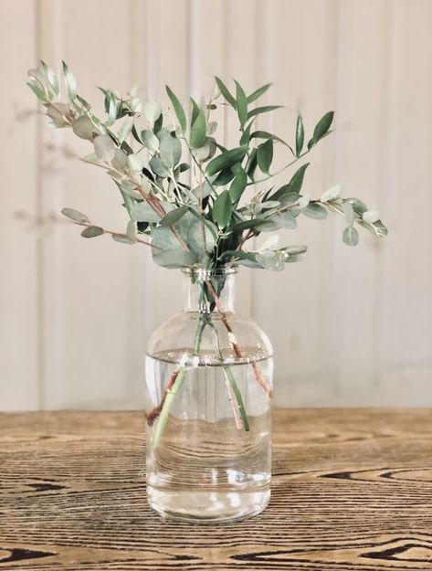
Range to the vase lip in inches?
approx. 33.6 in
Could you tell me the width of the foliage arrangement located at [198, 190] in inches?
approx. 10.4 in
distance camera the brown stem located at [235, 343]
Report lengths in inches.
approx. 34.3 in
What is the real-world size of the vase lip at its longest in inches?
approx. 1.7 in
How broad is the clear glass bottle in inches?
approx. 3.8 in
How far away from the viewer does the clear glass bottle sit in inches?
approx. 34.0 in
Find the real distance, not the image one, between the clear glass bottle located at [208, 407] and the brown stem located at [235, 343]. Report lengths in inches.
approx. 2.2 in
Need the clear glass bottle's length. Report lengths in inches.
approx. 7.9 in
